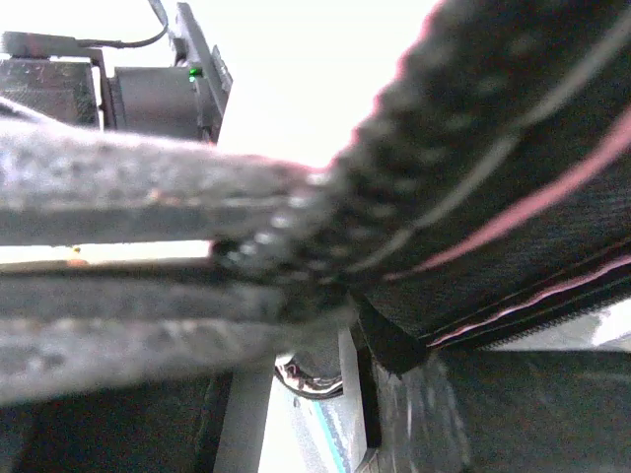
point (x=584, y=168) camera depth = 74 mm
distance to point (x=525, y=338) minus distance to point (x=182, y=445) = 40 mm
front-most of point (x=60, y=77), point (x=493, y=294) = Point (x=493, y=294)
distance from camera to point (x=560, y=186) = 77 mm
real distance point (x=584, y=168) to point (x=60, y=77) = 269 mm
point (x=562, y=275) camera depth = 89 mm
